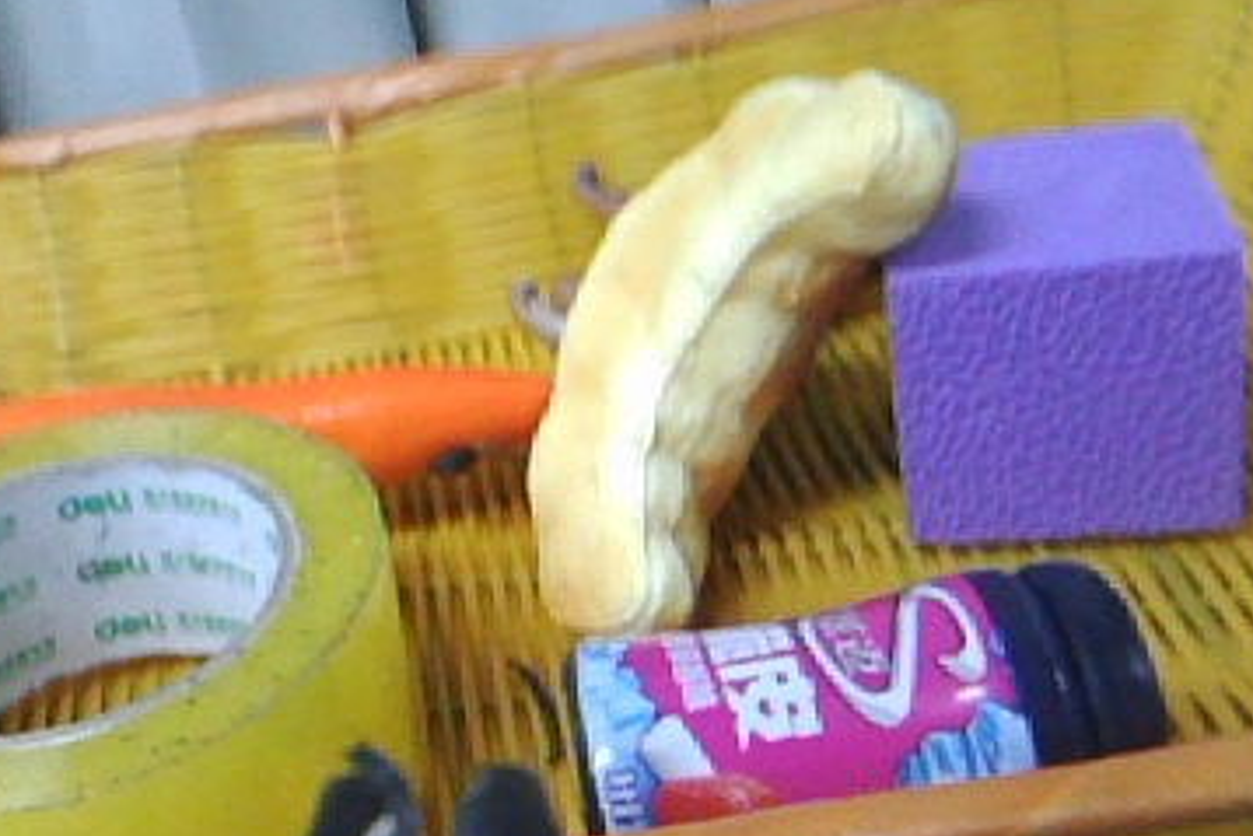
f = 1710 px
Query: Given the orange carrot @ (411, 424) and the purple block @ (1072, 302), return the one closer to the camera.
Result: purple block
